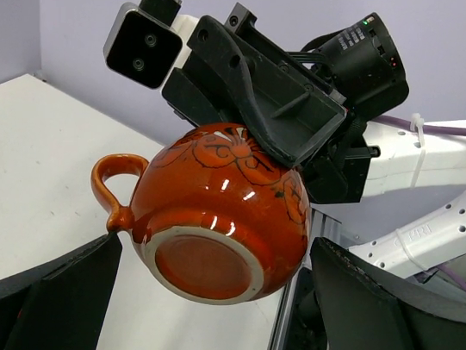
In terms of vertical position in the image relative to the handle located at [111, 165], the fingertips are further down.
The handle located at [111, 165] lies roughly 7cm from the fingertips.
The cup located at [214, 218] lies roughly 3cm from the fingertips.
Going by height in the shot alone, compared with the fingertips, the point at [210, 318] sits lower.
